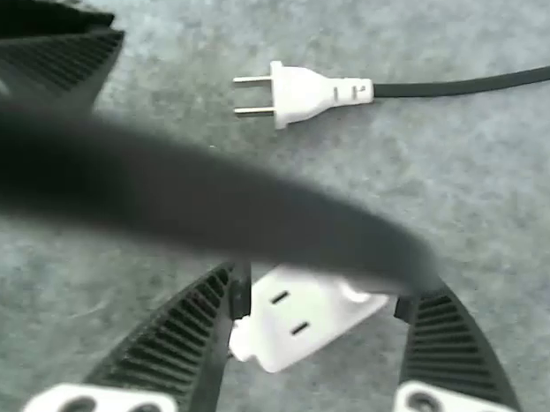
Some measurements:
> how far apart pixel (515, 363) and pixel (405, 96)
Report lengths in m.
Around 0.12 metres, point to point.
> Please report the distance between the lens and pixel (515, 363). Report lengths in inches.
The depth is 6 inches.
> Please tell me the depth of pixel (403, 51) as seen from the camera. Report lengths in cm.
Pixel (403, 51) sits about 18 centimetres away.
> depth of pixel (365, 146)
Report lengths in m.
0.18 metres.
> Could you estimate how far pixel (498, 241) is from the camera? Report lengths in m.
It's 0.17 metres away.
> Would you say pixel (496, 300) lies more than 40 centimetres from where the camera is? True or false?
False
